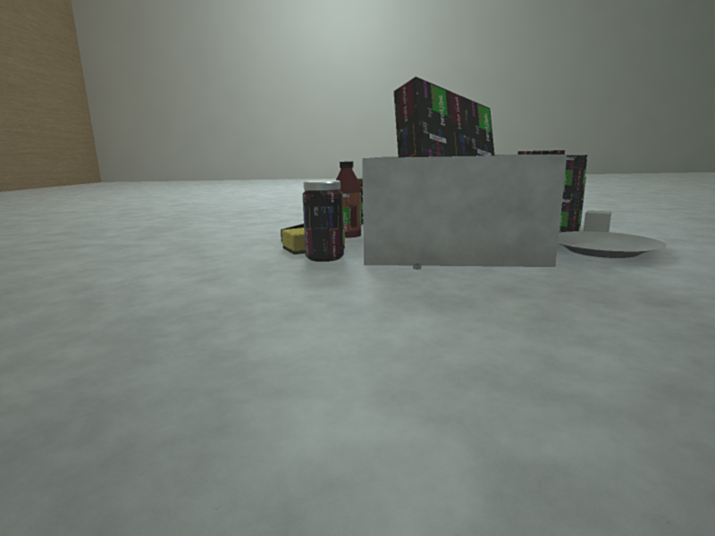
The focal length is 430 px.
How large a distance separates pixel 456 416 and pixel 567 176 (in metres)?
0.758

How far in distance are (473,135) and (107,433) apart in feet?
2.403

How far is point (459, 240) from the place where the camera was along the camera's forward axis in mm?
675

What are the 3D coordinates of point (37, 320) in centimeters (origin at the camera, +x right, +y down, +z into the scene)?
(-36.3, 5.9, 48.8)

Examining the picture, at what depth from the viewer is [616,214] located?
1200mm

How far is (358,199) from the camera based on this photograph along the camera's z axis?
3.056 feet

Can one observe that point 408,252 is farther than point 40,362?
Yes

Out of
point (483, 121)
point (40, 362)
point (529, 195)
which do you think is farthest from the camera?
point (483, 121)

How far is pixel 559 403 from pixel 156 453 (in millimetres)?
272

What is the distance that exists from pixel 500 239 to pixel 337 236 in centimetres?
26.2

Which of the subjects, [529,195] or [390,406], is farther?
[529,195]

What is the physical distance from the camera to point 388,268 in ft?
2.233

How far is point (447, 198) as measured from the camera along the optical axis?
0.661 metres

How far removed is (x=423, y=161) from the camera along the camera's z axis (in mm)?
651

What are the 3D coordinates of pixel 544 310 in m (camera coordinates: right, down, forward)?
(0.213, 0.048, 0.487)

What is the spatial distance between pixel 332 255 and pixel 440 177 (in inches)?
8.55

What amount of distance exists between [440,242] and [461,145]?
8.29 inches

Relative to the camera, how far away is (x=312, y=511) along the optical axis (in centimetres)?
21.8

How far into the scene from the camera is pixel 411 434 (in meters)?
0.276

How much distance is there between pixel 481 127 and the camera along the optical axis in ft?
2.682

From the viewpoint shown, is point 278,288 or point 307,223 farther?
point 307,223

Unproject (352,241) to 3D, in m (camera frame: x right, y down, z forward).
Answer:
(-0.010, -0.055, 0.898)

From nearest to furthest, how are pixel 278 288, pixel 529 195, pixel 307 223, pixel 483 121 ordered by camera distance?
1. pixel 278 288
2. pixel 529 195
3. pixel 307 223
4. pixel 483 121
